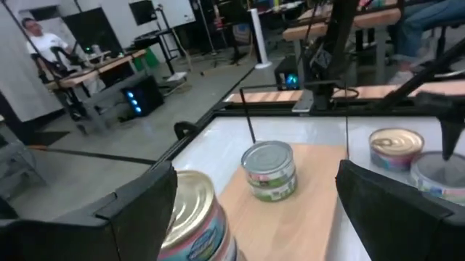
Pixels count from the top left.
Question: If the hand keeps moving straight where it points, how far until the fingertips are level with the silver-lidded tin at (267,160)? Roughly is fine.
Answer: 0.25 metres

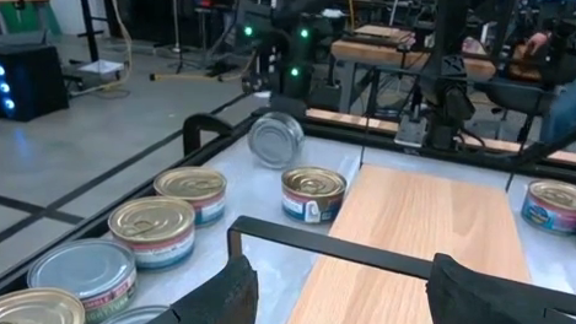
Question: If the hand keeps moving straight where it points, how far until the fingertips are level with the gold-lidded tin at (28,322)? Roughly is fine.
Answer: 0.15 metres

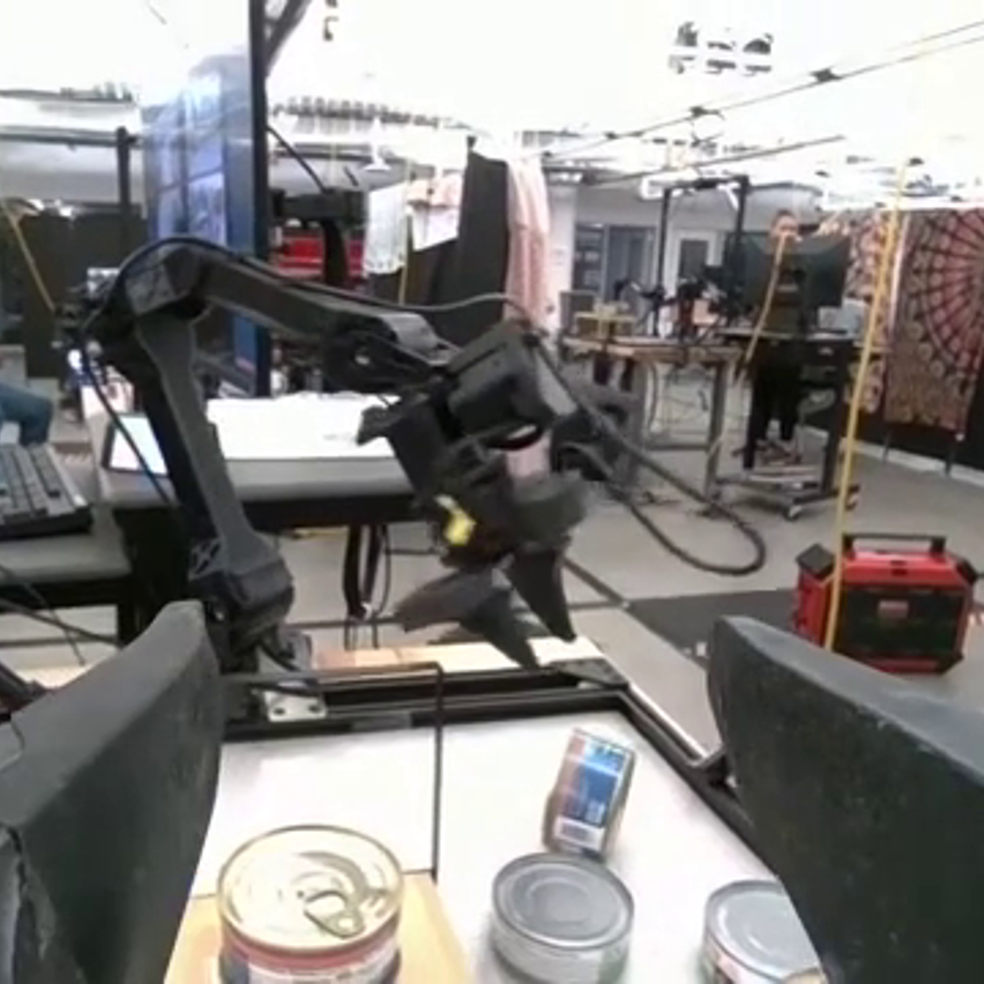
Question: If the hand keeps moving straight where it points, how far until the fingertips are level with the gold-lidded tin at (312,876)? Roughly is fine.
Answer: 0.23 metres

